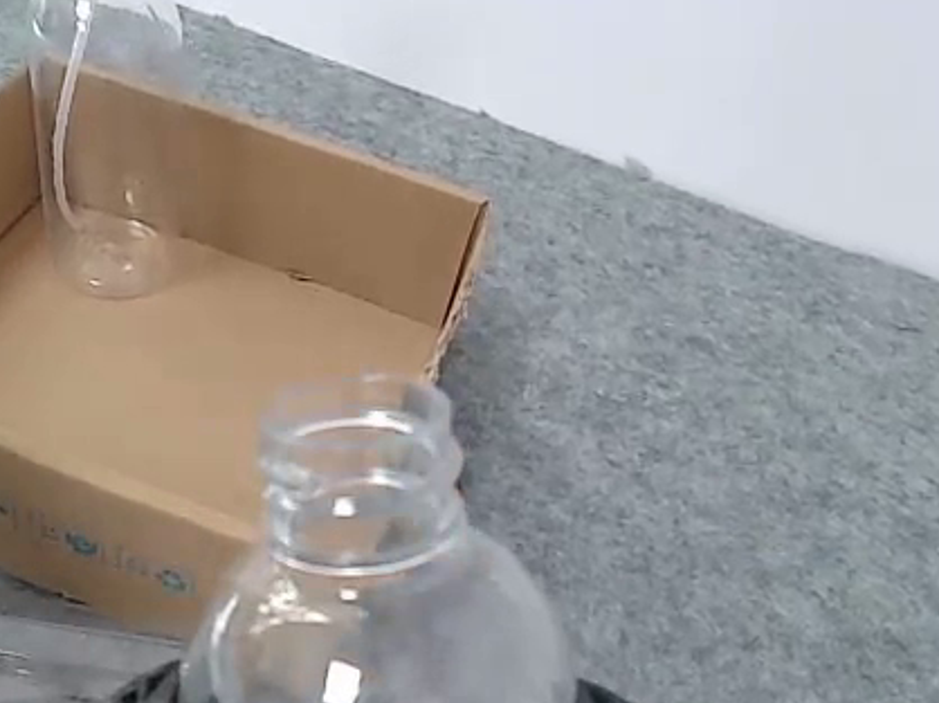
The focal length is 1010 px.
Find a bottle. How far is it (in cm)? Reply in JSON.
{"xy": [108, 50], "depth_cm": 31.8}
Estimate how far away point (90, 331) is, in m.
0.357
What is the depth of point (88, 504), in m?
0.252
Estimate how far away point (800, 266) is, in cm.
44.9
